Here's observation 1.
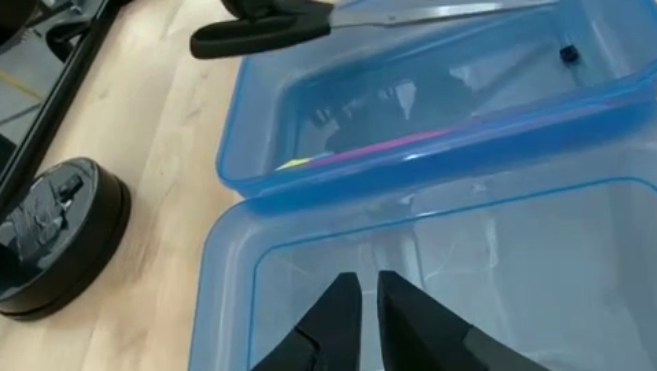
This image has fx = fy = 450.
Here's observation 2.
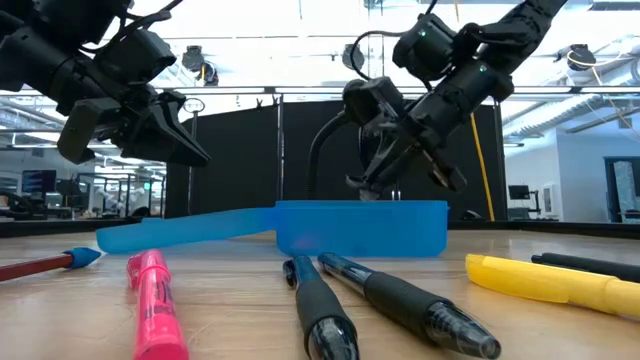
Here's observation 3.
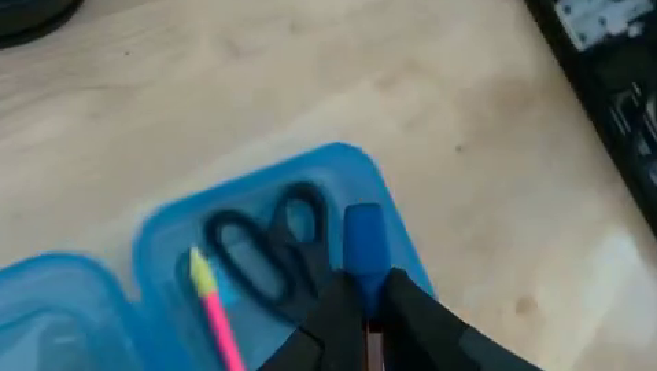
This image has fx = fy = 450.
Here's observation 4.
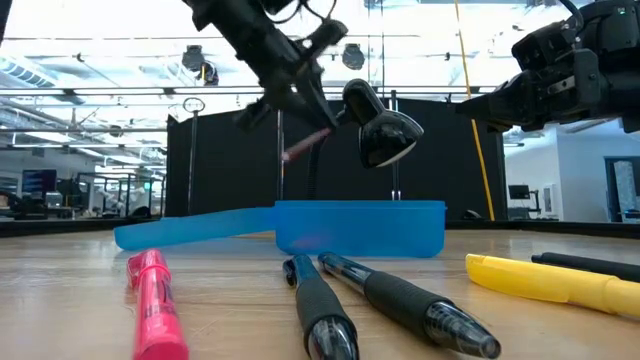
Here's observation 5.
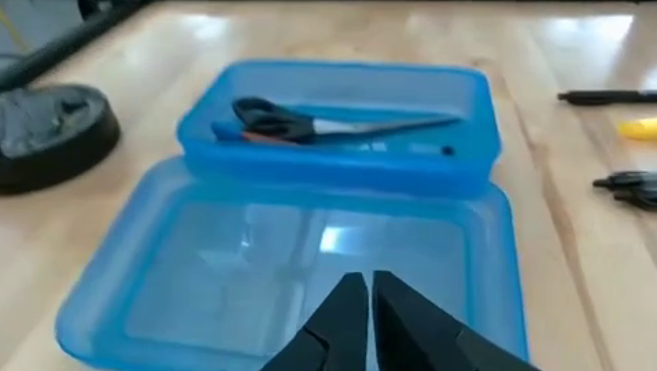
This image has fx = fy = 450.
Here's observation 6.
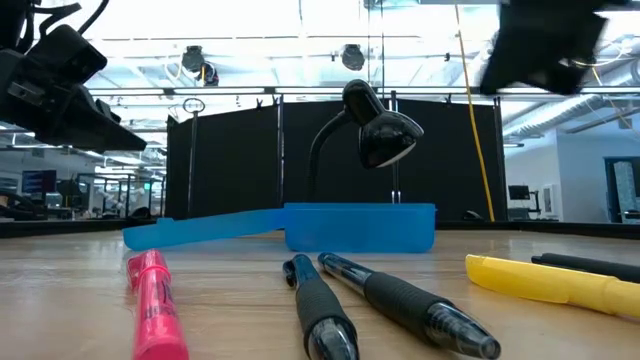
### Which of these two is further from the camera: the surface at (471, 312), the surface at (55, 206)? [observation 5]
surface at (55, 206)

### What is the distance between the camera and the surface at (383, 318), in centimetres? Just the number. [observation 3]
9.0

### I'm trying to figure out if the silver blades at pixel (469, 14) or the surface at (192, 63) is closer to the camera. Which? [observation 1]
silver blades at pixel (469, 14)

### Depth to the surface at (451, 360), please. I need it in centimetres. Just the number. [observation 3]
6.3

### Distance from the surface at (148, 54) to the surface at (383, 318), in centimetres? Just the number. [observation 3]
21.6

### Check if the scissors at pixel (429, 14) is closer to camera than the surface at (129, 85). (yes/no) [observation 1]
Yes

